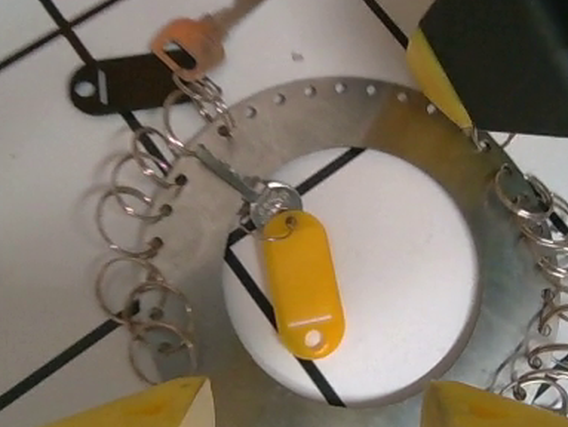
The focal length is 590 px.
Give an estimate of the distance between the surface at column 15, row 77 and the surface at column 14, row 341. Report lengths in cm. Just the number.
9.2
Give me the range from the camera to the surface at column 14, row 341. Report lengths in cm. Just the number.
19.0
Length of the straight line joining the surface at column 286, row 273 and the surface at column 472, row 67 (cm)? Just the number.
8.5
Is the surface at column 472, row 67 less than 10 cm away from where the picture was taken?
no
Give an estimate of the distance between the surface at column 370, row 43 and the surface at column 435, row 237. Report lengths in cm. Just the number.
7.7
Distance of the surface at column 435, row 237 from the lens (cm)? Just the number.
20.1
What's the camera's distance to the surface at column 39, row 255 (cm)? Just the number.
19.7
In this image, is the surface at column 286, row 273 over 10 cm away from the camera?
yes
